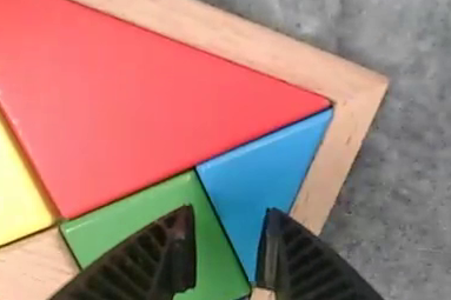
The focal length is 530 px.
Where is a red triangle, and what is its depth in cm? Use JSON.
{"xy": [112, 93], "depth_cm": 13.0}
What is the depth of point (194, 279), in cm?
12.2
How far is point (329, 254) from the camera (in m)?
0.108
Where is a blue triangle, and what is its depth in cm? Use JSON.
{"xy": [266, 170], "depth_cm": 13.5}
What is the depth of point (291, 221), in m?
0.118
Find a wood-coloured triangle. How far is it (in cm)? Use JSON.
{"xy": [12, 270], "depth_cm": 14.0}
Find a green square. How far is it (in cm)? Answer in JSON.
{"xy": [114, 225], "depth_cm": 13.6}
